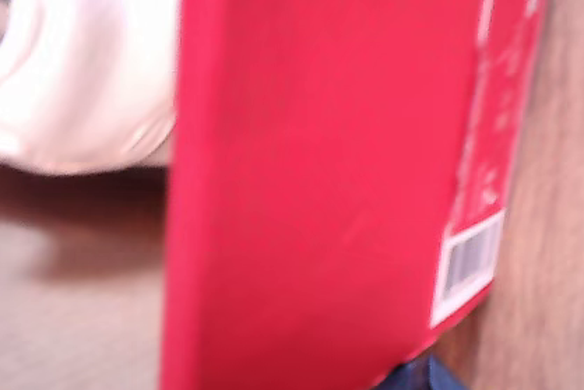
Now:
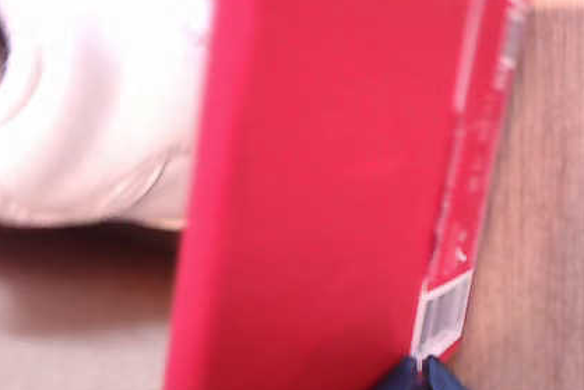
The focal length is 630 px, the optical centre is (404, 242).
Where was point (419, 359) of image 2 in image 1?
moved
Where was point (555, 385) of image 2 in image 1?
out of view
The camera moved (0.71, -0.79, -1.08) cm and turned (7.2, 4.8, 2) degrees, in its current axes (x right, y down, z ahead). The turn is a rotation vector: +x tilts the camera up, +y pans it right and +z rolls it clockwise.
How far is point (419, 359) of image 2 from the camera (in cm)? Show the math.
Same point in image 1: it moved, so can't triangulate
Depth ≈ 13.9 cm
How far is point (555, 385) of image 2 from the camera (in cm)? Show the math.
Same point in image 1: out of view, so can't triangulate
Depth ≈ 16.9 cm
